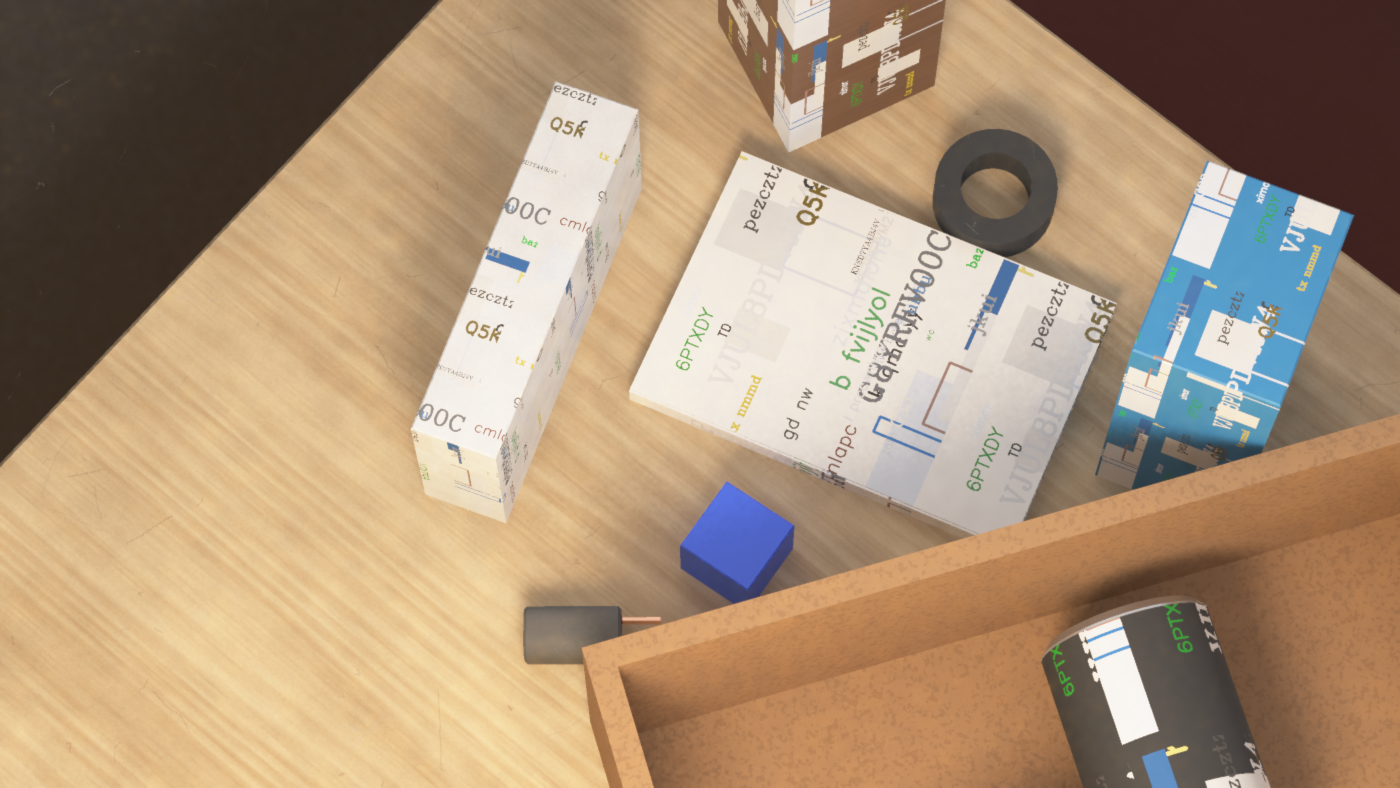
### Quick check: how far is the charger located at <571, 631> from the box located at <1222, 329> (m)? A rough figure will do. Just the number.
0.3

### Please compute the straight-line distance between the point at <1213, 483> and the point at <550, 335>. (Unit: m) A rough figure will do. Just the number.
0.3

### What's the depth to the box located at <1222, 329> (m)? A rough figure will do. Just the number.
1.6

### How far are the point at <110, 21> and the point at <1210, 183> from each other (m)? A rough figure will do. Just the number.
0.6

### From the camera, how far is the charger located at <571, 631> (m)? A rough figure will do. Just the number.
1.7

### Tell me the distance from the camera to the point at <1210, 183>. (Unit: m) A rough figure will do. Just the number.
1.6

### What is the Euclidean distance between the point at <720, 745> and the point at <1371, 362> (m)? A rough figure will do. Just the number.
0.3

